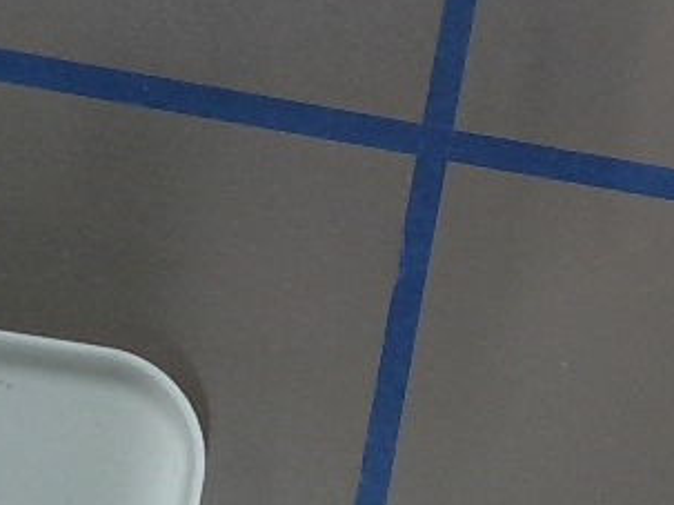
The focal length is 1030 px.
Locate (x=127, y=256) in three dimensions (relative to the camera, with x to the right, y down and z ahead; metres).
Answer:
(-0.066, 0.001, 0.321)

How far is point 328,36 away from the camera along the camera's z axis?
12.84 inches

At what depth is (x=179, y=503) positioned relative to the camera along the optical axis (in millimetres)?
320

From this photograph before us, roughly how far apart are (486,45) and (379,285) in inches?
3.30

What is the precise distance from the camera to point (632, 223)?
0.335m

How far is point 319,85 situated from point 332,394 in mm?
98

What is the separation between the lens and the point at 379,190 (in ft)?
1.075

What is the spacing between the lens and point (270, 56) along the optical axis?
12.78 inches

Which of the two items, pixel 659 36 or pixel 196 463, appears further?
pixel 659 36

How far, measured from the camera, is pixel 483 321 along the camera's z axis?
0.331m

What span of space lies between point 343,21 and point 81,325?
0.127 meters

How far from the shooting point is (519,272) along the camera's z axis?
0.332 meters

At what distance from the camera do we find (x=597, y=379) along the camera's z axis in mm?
334

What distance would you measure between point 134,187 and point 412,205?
8.8cm

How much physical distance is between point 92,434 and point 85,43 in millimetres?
123

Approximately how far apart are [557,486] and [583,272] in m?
0.069

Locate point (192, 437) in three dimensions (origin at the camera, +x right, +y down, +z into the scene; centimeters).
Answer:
(-4.5, 5.8, 31.7)

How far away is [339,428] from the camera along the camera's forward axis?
0.327 m

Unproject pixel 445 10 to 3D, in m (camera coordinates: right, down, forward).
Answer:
(0.034, -0.077, 0.329)

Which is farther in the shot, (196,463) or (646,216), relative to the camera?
(646,216)
